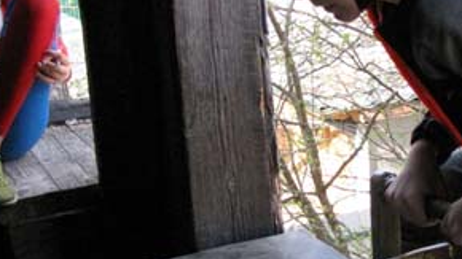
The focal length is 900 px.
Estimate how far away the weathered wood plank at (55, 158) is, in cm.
278.3
